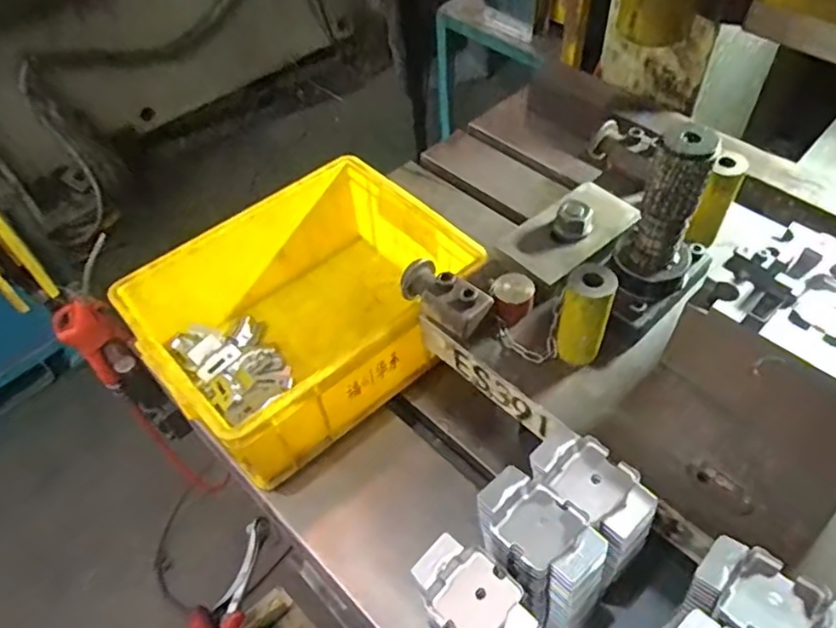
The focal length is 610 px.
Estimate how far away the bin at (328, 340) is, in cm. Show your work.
Edges: (173, 403), (427, 204)
Real size ≈ 37.5 cm
Size in the image = √((427 − 173)² + (403 − 204)²) = 323 px
Distance = focal length × real size ÷ size in the image = 610 × 37.5 ÷ 323 = 70.8 cm
